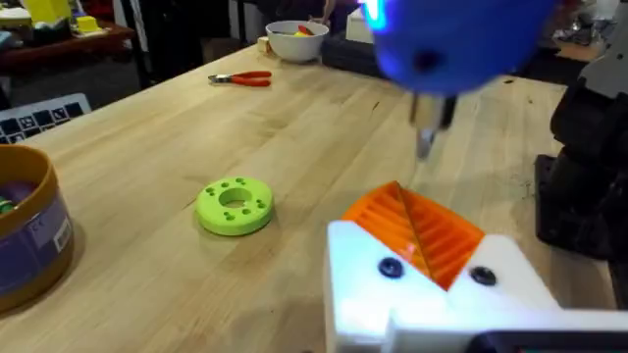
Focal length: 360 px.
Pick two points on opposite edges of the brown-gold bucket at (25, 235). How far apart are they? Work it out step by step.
Physical size: about 13.4 cm
Opposite edges: (37, 150), (37, 296)
Apparent size = 296 - 150 = 146 px
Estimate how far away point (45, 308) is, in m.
0.31
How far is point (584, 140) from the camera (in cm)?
36.9
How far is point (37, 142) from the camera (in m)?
0.53
